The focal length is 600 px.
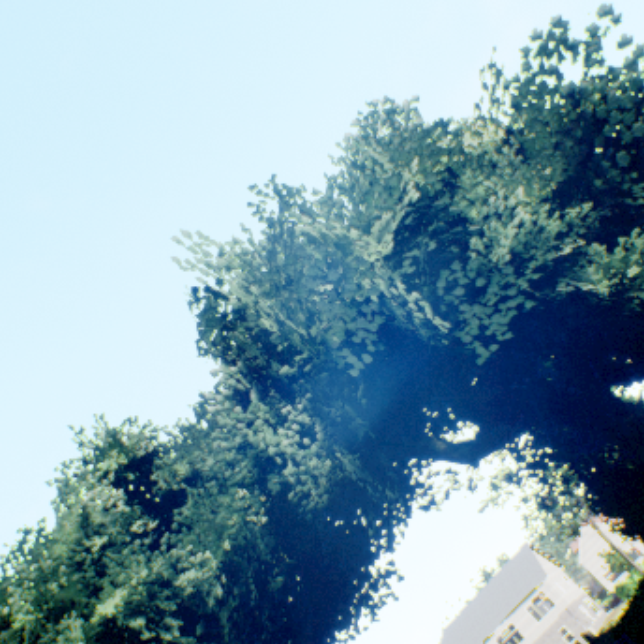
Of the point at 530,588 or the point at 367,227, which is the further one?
the point at 530,588

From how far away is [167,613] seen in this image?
30810 mm

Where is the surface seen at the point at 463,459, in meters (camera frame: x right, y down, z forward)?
(6.14, 6.02, 25.81)

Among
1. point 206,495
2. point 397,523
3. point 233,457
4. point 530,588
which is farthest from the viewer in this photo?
point 530,588

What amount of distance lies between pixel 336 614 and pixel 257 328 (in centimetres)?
2195

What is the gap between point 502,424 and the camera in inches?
738

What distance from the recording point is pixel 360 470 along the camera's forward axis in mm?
20222

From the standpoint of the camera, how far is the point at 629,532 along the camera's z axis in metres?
45.1

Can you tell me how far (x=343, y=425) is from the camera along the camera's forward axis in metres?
23.2

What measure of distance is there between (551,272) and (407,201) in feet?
15.3

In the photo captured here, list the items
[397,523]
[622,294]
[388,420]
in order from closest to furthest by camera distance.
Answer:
[622,294] < [397,523] < [388,420]

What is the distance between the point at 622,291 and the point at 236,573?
87.7 feet

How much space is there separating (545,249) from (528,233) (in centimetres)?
70

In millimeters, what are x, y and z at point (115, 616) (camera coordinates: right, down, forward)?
(-9915, 14172, 28344)

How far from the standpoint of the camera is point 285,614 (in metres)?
35.3

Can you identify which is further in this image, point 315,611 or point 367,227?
point 315,611

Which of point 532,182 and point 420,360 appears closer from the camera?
point 532,182

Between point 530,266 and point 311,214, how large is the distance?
1597 cm

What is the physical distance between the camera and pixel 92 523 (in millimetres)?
32366

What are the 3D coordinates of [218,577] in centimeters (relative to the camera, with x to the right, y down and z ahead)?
(-598, 1476, 3406)

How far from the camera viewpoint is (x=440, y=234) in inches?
715

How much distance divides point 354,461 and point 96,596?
20.4 meters

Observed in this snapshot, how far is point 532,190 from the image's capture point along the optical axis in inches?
696
